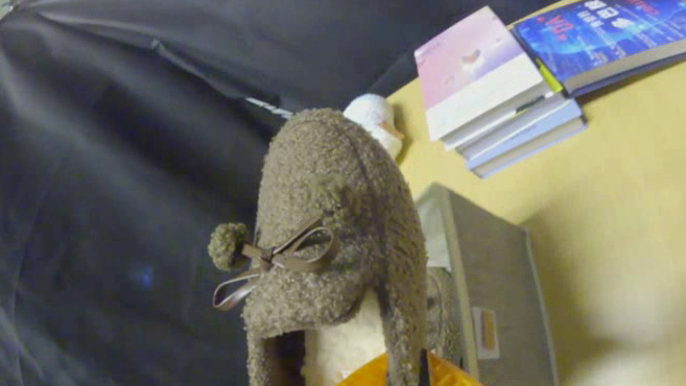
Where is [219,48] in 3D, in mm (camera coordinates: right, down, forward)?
(-335, -429, 778)

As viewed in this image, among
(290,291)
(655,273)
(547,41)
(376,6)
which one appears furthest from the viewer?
(376,6)

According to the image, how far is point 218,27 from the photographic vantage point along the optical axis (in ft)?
2.38

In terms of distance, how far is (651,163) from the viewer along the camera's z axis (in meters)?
0.25

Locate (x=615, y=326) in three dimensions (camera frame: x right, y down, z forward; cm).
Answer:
(25.3, 14.1, 22.3)

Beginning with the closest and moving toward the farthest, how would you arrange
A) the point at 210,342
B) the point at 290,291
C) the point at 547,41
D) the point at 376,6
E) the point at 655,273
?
the point at 290,291
the point at 655,273
the point at 547,41
the point at 210,342
the point at 376,6

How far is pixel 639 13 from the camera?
0.848 ft

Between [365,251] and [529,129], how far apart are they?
13.18 inches

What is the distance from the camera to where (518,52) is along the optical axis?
34.8cm

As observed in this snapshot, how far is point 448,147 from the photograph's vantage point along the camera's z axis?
0.41 meters

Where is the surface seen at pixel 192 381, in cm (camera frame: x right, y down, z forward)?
(-32.3, 40.3, 53.5)

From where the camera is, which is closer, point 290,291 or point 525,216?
point 290,291

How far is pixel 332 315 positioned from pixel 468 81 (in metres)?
0.39

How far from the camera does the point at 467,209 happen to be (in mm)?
257

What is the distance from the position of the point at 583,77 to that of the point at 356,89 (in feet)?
2.13

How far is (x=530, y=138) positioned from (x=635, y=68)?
6.84 inches

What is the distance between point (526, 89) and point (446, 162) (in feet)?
0.69

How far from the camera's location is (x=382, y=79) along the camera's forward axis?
846 mm

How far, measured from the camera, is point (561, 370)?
0.25 meters

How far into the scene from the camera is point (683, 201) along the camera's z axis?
0.21 metres

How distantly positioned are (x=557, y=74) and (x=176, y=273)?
2.432ft

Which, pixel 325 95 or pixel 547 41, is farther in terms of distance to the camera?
pixel 325 95

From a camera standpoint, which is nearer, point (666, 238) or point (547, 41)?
point (666, 238)
